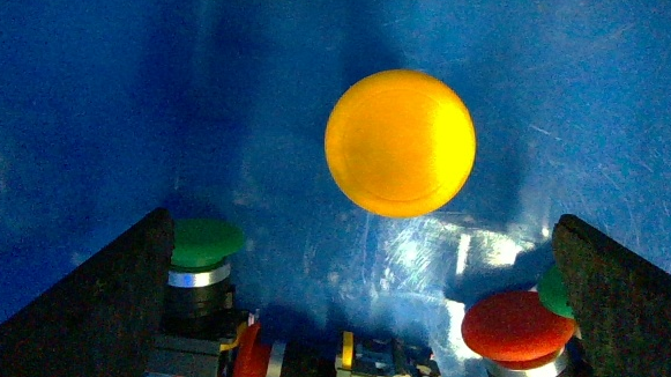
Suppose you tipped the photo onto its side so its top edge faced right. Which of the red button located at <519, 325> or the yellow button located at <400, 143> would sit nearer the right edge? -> The yellow button.
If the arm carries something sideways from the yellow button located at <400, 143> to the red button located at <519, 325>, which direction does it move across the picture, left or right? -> Right.
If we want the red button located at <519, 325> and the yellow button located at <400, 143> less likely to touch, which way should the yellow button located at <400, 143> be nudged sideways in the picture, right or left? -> Left.
